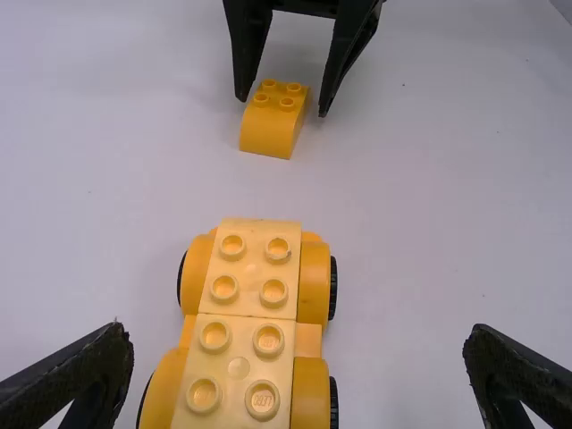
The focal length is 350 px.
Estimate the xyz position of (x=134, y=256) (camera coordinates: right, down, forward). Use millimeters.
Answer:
(-76, 18, 166)

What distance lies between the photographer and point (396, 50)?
293 millimetres

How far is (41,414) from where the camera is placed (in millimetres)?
64

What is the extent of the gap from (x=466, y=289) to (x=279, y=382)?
0.105 metres

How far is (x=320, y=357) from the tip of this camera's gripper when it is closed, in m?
0.033

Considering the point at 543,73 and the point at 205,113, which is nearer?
the point at 205,113

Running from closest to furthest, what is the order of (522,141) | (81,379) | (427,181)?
(81,379) → (427,181) → (522,141)

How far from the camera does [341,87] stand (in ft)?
0.843

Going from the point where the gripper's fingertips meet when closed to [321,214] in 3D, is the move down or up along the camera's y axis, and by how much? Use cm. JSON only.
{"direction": "up", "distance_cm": 3.6}

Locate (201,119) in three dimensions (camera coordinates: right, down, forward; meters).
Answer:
(-0.061, -0.065, 0.230)

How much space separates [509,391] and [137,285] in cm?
14.4

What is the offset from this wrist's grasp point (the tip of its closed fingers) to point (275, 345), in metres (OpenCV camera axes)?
(-0.006, 0.004, 0.011)

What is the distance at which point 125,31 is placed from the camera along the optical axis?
0.985ft

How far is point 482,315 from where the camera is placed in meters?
0.153

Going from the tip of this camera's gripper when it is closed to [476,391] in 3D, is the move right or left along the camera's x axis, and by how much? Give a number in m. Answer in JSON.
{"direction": "right", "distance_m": 0.047}

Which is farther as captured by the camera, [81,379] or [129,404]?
[129,404]

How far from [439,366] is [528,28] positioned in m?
0.346

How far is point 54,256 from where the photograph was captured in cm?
16.5

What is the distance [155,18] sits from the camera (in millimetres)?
317

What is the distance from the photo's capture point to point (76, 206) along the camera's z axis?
18.4 cm

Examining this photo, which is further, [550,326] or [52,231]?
[52,231]

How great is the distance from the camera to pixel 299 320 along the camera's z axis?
5.05 inches

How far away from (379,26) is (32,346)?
0.345 meters

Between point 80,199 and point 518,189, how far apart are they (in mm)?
245

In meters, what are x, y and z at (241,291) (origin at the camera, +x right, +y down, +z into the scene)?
(-0.017, 0.025, 0.117)

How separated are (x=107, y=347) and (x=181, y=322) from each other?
2.54 inches

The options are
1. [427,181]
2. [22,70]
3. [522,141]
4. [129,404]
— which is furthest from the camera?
[22,70]
